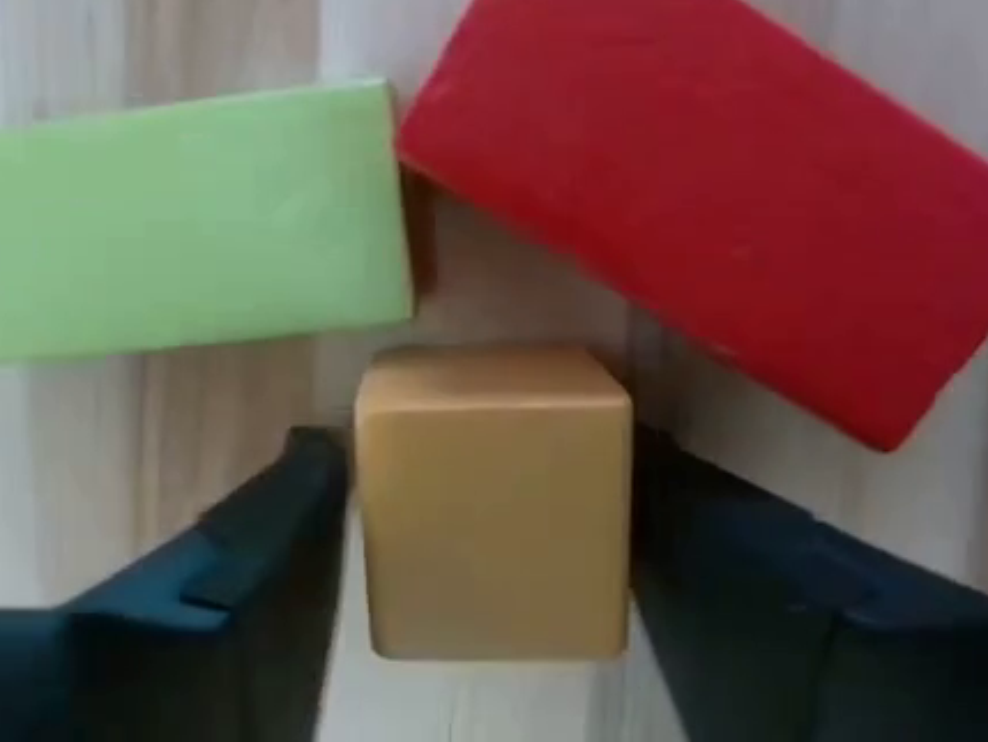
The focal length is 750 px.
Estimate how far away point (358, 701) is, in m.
0.114
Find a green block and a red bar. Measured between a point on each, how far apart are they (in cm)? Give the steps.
Green block: at (160, 220), depth ≈ 8.5 cm
Red bar: at (724, 201), depth ≈ 7.1 cm
Gap in the image plane ≈ 5.8 cm
Depth gap = 8.5 - 7.1 = 1.4 cm
Distance = sqrt(gap in the image plane^2 + depth gap^2) = sqrt(5.8^2 + 1.4^2) = 6.0 cm
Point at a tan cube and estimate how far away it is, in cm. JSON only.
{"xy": [494, 501], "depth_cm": 8.2}
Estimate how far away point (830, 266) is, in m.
0.071
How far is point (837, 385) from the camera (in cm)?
7.3
